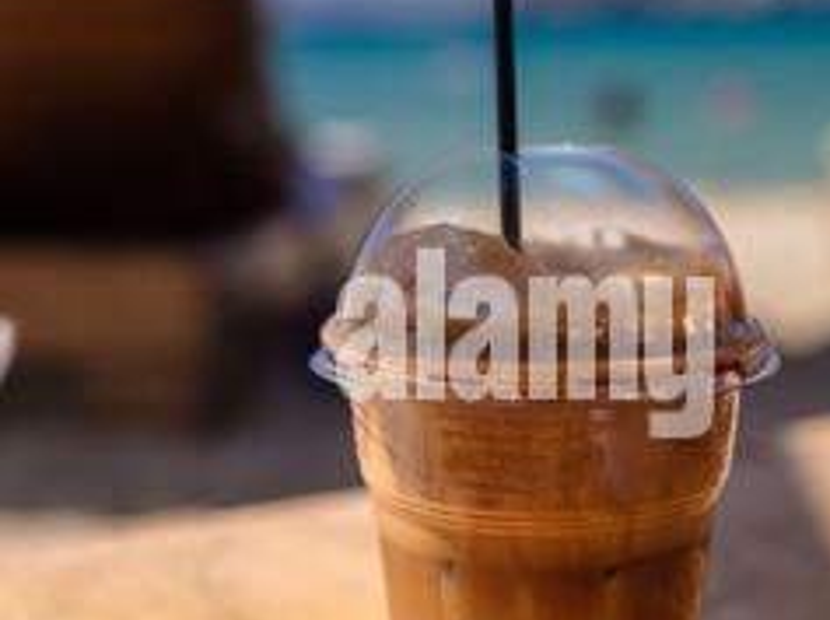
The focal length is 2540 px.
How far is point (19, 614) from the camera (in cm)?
70.0
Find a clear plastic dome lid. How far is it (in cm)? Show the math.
Pixel: (565, 236)
Edges: (390, 204), (737, 271)
Span in the image = √((737 - 390)² + (271 - 204)²) = 353 px
Real span ≈ 7.6 cm
Distance from the camera = focal length × real span / span in the image = 2540 × 7.6 / 353 = 54.7 cm
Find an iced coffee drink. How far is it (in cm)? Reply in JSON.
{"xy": [551, 537], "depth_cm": 51.6}
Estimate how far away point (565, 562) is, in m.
0.518
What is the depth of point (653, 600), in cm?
52.8
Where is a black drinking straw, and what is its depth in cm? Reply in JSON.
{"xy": [506, 85], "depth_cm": 52.5}
